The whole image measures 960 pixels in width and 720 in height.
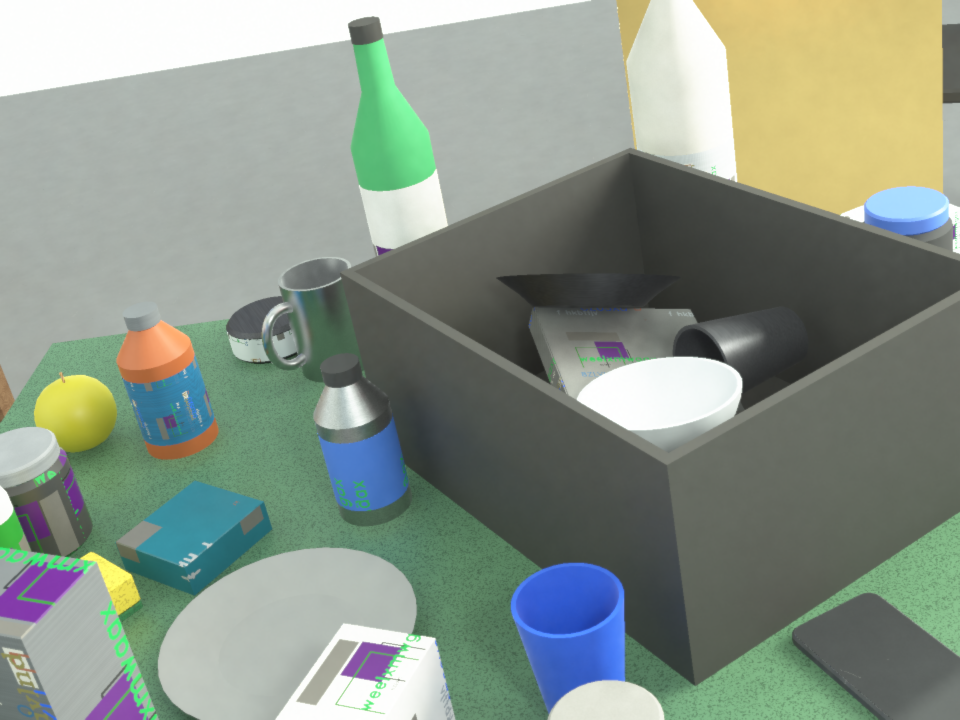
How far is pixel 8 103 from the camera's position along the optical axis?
5567 millimetres

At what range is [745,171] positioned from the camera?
8.411ft

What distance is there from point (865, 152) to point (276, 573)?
1843 millimetres

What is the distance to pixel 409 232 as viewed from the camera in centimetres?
128.8

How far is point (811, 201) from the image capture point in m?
2.588

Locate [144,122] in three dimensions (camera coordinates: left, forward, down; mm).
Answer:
(1244, 4999, -880)

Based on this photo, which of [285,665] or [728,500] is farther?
[285,665]

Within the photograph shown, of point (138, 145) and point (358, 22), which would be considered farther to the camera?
point (138, 145)

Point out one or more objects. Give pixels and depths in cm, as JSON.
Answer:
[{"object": "mug", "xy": [313, 316], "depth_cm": 124.3}, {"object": "box", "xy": [194, 537], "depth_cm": 104.0}]

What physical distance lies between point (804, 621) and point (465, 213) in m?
2.909

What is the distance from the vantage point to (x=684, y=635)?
835 millimetres

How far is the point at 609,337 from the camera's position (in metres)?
1.097

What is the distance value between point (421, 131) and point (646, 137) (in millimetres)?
211

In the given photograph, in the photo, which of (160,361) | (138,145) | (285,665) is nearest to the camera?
(285,665)

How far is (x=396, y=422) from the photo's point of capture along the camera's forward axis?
1107 mm

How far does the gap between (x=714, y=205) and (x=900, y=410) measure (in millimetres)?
303

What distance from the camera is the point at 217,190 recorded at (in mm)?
4229

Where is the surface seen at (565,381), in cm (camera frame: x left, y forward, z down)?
(-6.6, 104.0, 1.7)
